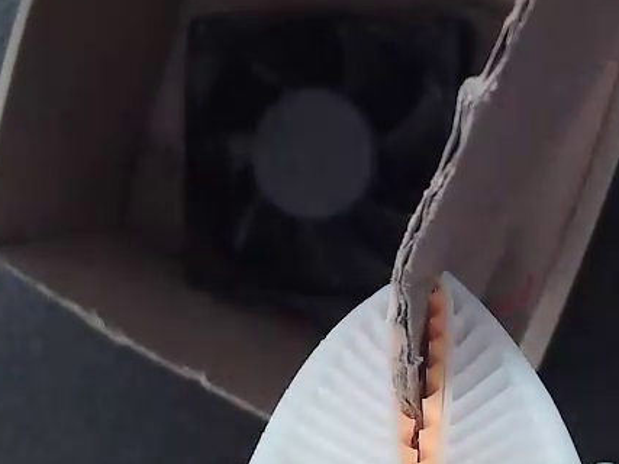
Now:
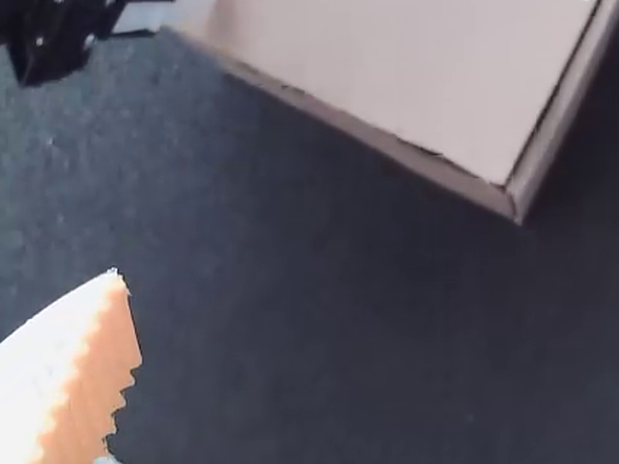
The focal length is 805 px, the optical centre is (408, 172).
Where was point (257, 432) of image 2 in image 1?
out of view
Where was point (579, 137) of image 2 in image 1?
[583, 303]
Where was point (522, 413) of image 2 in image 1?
out of view
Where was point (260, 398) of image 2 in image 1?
out of view
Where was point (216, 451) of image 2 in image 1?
out of view
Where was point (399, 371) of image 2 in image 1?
out of view
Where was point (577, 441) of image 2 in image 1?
out of view
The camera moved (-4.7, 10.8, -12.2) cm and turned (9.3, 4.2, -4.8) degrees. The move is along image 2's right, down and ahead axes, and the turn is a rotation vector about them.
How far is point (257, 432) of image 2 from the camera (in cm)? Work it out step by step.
Same point in image 1: out of view, so can't triangulate
Depth by eye ≈ 37.6 cm
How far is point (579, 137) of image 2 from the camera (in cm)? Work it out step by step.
Same point in image 1: (583, 303)
Lens distortion: too large to triangulate
Depth by eye ≈ 37.9 cm
